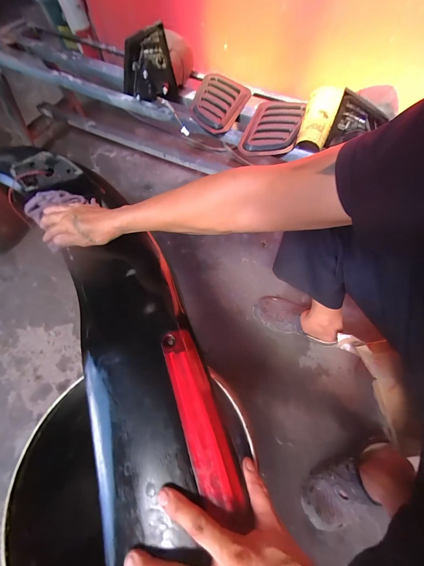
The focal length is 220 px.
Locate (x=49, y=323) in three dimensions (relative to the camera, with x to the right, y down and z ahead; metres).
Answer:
(-0.530, 0.131, 0.718)

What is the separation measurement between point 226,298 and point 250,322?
0.12m

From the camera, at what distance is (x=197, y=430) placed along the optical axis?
26.2 centimetres

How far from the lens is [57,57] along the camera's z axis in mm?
743

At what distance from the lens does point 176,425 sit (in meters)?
0.27

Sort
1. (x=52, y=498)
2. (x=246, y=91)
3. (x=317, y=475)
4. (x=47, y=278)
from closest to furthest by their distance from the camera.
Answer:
1. (x=52, y=498)
2. (x=317, y=475)
3. (x=246, y=91)
4. (x=47, y=278)

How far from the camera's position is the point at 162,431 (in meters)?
0.26

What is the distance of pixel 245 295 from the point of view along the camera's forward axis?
0.80 m

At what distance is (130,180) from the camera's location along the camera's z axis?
1043 millimetres

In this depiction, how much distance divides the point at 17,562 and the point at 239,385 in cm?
49.3

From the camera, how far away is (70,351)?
0.68m

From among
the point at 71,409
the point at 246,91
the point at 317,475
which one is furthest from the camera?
the point at 246,91

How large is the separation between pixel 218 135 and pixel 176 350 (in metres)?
0.59

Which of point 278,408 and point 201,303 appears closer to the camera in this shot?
point 278,408

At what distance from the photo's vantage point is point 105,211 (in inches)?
15.41

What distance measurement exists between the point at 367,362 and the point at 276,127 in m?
0.64

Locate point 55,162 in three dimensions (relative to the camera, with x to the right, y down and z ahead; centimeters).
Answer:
(-30.7, -23.7, 43.2)

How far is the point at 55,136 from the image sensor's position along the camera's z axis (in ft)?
3.49

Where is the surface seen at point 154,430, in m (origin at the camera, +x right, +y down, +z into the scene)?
(-0.068, 0.174, 0.260)

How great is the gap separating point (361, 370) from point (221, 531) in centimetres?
62.1

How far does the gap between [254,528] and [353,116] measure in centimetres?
68.6

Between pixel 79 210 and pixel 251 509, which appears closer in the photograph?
pixel 251 509

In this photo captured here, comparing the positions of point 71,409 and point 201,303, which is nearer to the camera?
point 71,409
